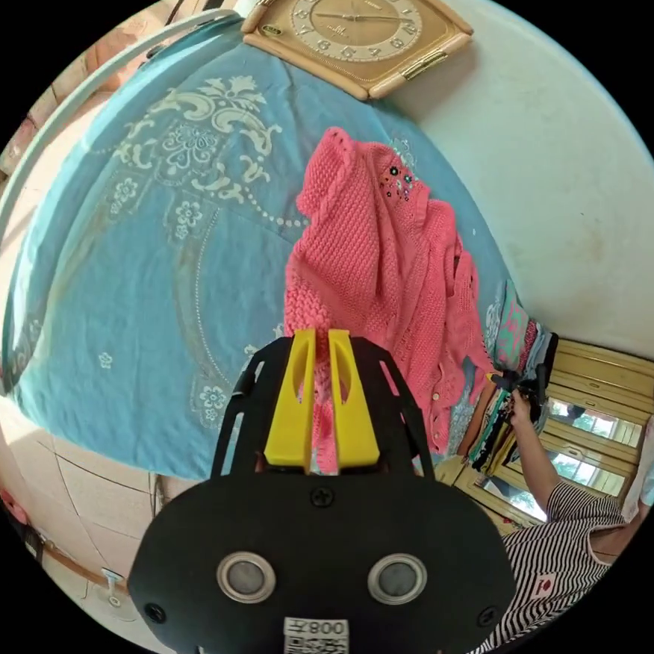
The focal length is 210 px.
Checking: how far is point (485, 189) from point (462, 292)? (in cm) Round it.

45 centimetres

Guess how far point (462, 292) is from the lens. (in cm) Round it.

59 centimetres

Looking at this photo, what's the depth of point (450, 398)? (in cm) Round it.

64 centimetres

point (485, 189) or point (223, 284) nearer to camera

point (223, 284)

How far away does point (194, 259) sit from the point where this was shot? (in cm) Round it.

26 centimetres

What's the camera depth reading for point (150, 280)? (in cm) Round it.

24 centimetres

